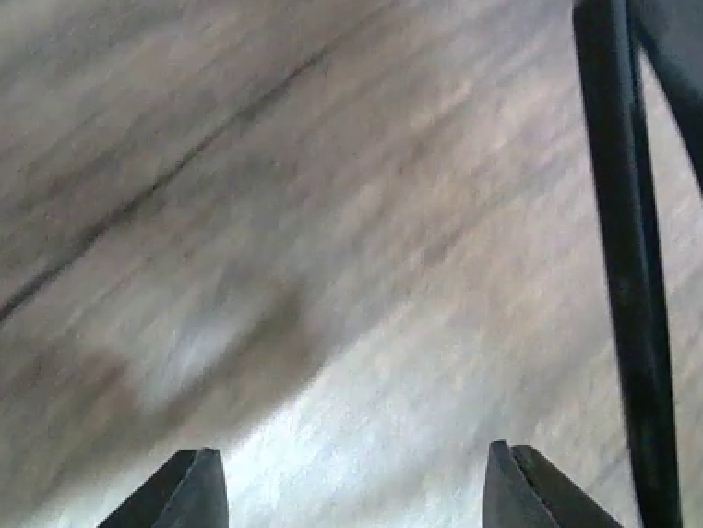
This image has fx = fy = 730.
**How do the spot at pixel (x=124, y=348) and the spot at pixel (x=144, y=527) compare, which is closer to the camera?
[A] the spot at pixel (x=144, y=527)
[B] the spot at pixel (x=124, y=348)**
[A] the spot at pixel (x=144, y=527)

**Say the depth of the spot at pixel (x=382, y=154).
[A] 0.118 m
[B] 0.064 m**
[A] 0.118 m

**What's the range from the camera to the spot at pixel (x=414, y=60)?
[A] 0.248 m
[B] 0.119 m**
[B] 0.119 m

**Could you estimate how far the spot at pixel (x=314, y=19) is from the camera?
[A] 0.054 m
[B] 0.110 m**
[B] 0.110 m

